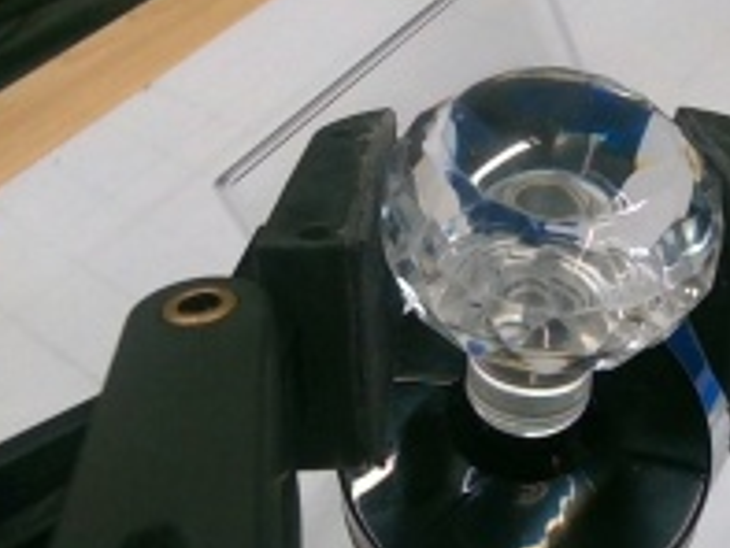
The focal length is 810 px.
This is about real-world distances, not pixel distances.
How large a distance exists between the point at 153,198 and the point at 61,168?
0.175 ft

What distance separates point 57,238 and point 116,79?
5.00 inches

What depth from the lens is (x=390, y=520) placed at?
10.3 centimetres

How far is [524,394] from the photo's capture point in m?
0.09

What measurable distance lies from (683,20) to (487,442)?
324mm

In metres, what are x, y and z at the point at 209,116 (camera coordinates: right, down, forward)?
(-0.069, -0.072, 0.377)

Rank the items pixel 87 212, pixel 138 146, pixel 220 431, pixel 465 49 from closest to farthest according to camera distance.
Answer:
pixel 220 431, pixel 465 49, pixel 87 212, pixel 138 146

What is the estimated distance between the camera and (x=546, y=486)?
0.329 feet

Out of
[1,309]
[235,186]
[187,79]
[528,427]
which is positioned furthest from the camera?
[187,79]

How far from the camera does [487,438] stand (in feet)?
0.33

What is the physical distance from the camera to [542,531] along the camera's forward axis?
0.322 feet

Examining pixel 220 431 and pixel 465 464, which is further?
pixel 465 464

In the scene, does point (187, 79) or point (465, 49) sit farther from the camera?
point (187, 79)

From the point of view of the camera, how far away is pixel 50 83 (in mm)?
449

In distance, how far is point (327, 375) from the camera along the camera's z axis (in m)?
0.08

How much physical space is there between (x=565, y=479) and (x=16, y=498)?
61mm

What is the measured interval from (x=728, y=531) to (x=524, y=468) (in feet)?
0.47

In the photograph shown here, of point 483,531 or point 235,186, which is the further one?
point 235,186

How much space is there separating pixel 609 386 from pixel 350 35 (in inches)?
12.81

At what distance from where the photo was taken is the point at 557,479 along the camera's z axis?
100mm

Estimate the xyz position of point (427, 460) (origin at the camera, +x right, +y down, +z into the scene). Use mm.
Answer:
(9, 24, 105)

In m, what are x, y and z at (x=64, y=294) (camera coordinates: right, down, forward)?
(-0.110, 0.007, 0.322)

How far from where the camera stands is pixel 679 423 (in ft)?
0.33
